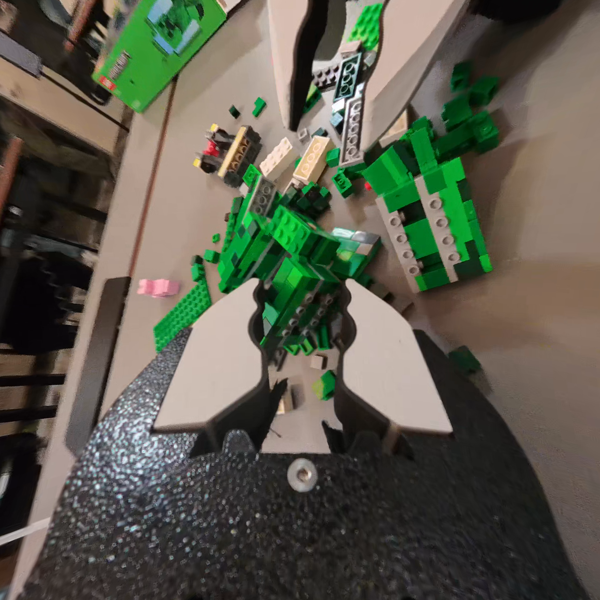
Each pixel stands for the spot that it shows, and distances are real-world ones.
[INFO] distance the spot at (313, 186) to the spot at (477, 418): 0.16 metres
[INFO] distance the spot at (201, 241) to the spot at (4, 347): 3.76 metres
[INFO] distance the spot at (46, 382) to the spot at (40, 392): 2.12 metres
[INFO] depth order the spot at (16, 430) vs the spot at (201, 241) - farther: the spot at (16, 430)
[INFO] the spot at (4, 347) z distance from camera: 2.57 metres
